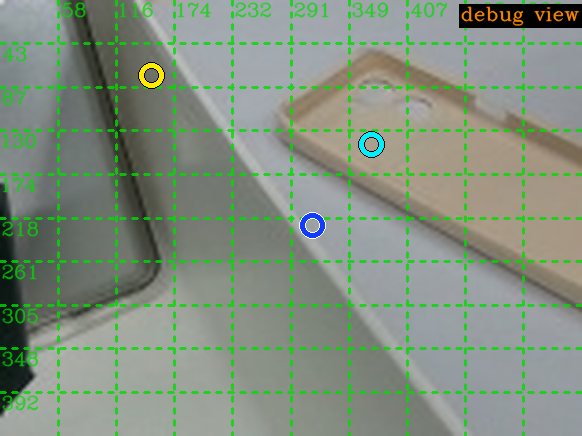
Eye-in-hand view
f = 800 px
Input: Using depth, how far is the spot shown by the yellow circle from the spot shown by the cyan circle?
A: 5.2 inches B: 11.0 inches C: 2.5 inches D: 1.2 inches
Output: A: 5.2 inches
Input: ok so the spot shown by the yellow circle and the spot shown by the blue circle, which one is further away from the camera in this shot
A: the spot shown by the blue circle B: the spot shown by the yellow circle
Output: A: the spot shown by the blue circle
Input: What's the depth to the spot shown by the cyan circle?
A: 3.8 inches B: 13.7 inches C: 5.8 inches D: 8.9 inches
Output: B: 13.7 inches
